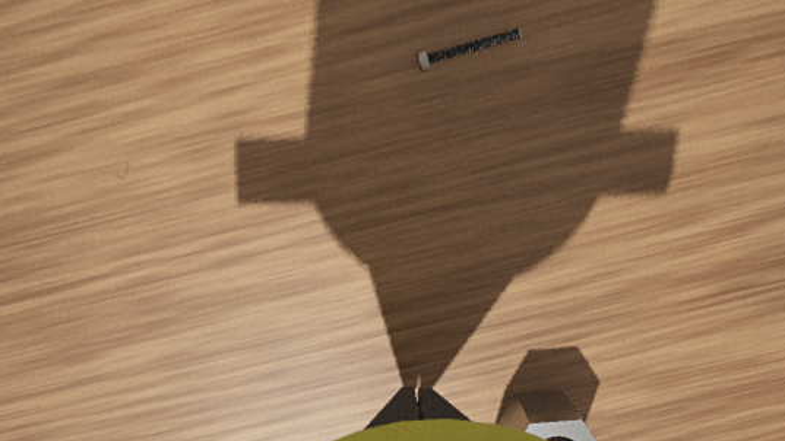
how far forward must the claw go to be level with pixel x=551, y=43
=> 7 mm
how much do i slide the jaws over and up or down so they're lined up on the nut
=> right by 39 mm and down by 0 mm
What's the horizontal offset of the bolt from the tool tip in this view?
=> right by 12 mm
Is the gripper lined up with pixel x=551, y=43 to within 45 mm? Write 1 for yes and 0 for no.
=> 0
How far off is the nut from whoever took this picture?
=> 131 mm
